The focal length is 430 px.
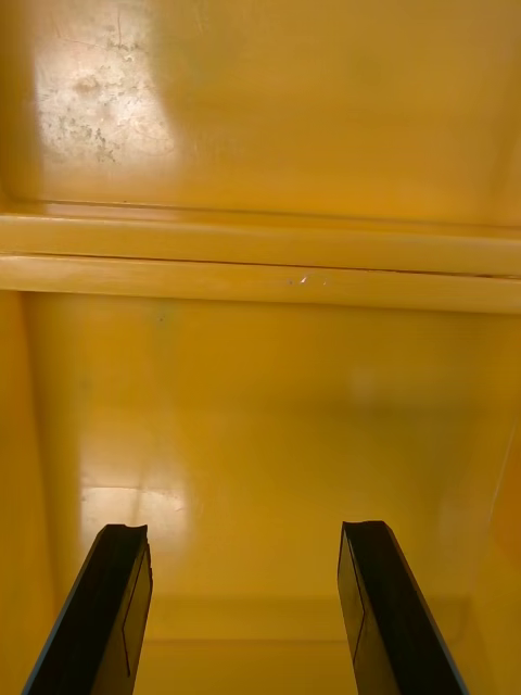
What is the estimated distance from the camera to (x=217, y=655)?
313 mm

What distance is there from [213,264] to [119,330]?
0.10 metres

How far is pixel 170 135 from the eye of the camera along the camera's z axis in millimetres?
217

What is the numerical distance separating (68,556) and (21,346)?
15.4cm

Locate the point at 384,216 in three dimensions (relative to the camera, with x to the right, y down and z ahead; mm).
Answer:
(73, -65, 231)

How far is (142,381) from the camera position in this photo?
0.25 meters

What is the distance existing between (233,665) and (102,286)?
0.30 metres

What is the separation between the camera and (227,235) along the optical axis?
6.69 inches

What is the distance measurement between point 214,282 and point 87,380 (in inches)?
4.87

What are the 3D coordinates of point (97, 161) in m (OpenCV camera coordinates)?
(-0.079, -0.091, 0.220)

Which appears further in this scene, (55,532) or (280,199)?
(55,532)

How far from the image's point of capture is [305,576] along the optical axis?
0.30 m

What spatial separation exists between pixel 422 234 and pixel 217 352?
128 mm

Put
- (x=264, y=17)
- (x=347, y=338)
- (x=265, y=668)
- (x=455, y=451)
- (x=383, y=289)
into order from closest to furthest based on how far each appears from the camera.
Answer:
(x=383, y=289)
(x=264, y=17)
(x=347, y=338)
(x=455, y=451)
(x=265, y=668)

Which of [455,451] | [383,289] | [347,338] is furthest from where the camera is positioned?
[455,451]

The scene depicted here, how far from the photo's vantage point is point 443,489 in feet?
0.93

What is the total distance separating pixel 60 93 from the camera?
210 mm

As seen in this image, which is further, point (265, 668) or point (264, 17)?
point (265, 668)

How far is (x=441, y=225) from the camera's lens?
0.23 meters

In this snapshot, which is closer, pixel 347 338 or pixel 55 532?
pixel 347 338

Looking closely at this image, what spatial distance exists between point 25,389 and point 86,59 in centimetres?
17.7

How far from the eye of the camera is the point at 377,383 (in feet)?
0.85

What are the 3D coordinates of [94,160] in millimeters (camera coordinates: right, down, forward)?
(-80, -92, 219)
